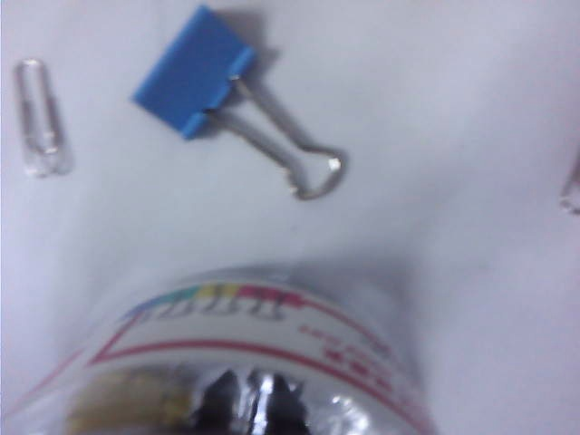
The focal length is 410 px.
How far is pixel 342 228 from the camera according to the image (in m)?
0.104

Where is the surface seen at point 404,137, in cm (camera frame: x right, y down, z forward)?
(2.6, -1.9, 10.0)

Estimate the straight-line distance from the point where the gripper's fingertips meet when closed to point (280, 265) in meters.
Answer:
0.027

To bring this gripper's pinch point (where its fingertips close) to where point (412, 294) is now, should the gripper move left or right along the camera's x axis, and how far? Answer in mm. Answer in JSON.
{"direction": "right", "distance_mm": 39}

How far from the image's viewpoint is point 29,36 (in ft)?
0.320

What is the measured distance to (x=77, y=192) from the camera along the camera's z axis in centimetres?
10.4

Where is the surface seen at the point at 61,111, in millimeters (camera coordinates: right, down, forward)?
(-57, -25, 100)

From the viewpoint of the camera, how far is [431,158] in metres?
0.100

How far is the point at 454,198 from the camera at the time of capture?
102 millimetres

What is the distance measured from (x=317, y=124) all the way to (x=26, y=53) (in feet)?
0.234

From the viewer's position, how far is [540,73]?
96 mm

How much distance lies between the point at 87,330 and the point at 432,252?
92 mm

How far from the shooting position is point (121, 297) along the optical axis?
108mm

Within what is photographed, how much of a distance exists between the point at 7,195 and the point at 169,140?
0.044 metres

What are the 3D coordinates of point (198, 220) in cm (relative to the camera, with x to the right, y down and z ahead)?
(-2.5, 0.1, 10.4)

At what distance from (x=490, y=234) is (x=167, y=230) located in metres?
0.081

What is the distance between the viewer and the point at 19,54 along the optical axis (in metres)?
0.098

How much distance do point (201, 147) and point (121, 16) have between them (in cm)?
3.5

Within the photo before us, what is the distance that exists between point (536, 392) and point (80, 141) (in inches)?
5.28

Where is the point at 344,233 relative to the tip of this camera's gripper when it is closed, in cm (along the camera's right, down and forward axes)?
(2.1, -3.3, 0.8)

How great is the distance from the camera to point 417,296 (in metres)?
0.106
